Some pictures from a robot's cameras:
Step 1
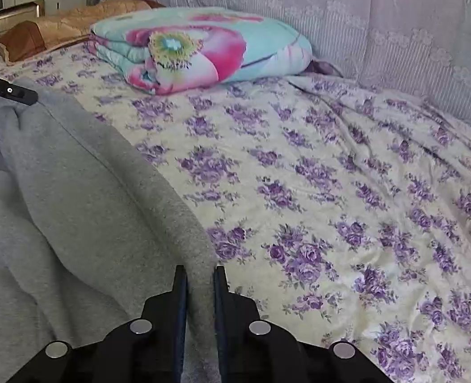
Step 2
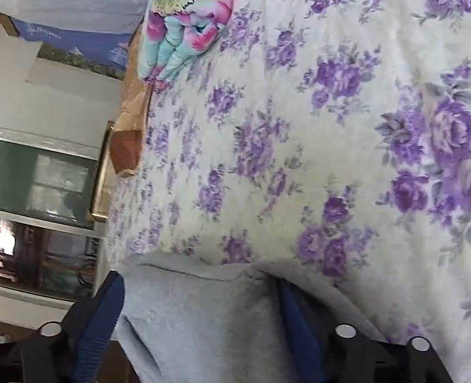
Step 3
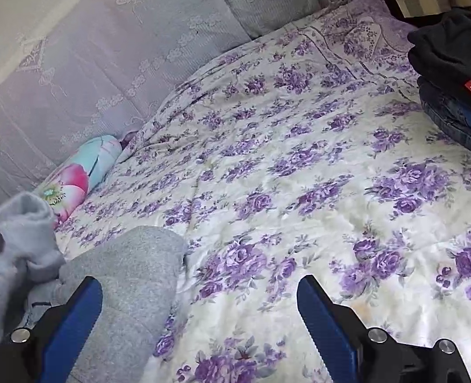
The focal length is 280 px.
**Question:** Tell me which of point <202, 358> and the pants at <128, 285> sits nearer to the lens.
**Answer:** point <202, 358>

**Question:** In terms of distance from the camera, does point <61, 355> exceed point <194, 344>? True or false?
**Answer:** false

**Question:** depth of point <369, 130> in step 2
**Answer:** 14.1 centimetres

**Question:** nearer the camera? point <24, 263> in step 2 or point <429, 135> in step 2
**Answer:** point <429, 135> in step 2

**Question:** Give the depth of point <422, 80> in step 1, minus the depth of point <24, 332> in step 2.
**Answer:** -89.2 centimetres

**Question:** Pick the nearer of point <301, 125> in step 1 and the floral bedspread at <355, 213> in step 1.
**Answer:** the floral bedspread at <355, 213> in step 1

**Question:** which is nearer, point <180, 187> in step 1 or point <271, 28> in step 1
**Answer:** point <180, 187> in step 1

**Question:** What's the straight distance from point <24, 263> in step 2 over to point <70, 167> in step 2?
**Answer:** 83.3 centimetres

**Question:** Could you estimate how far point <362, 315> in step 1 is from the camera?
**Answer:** 23.5 centimetres

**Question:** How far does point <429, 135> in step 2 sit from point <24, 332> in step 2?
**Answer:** 222.0 centimetres

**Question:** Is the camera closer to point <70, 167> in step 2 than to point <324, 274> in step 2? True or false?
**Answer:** false

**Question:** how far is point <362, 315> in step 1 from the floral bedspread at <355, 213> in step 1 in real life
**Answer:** 14.9 centimetres

